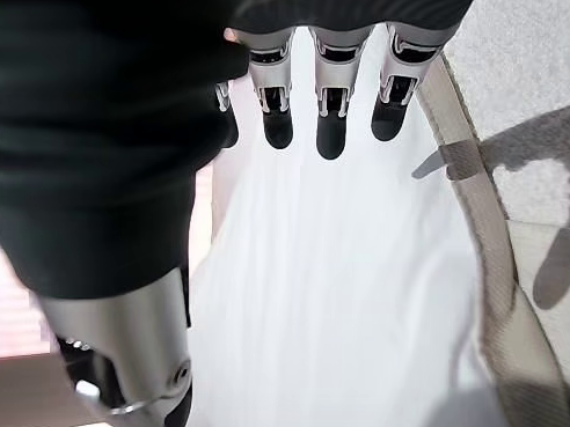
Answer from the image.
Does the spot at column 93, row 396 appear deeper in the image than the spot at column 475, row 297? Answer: no
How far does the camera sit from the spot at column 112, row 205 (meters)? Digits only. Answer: 0.059
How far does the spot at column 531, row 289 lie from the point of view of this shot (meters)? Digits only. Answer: 0.214
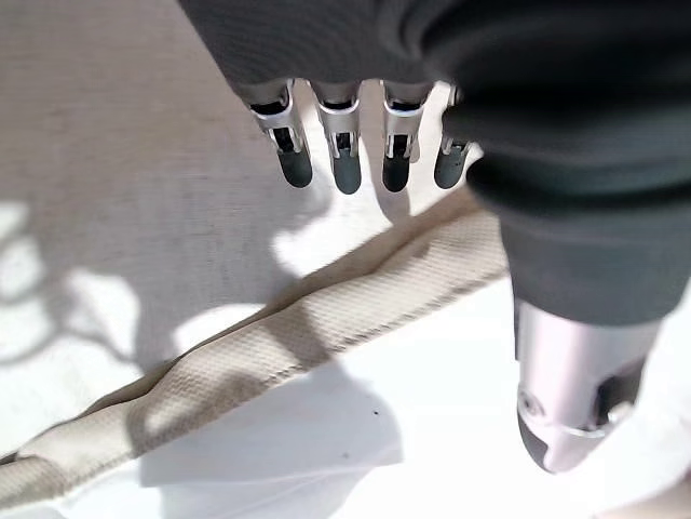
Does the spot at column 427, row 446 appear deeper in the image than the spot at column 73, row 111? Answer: yes
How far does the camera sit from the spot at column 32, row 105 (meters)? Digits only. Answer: 0.158
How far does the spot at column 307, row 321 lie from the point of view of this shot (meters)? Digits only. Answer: 0.179
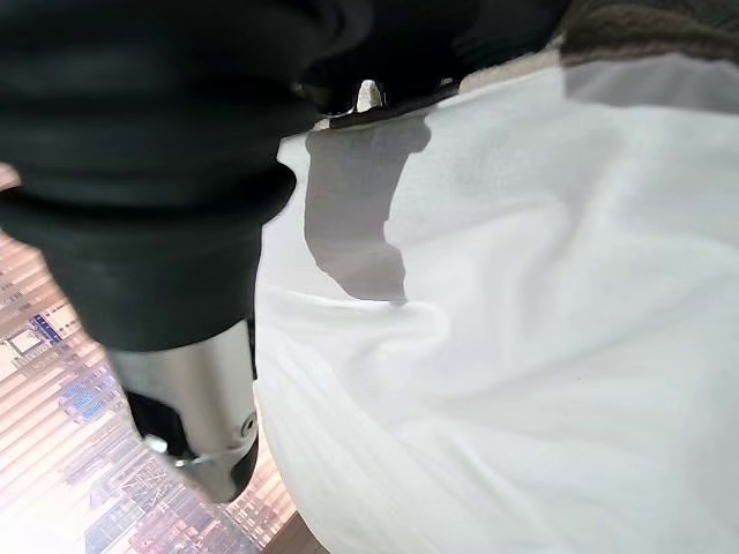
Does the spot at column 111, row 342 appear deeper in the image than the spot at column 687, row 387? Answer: no
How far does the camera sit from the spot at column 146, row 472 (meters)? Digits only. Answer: 0.826
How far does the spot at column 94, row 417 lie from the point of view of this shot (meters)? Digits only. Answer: 0.764
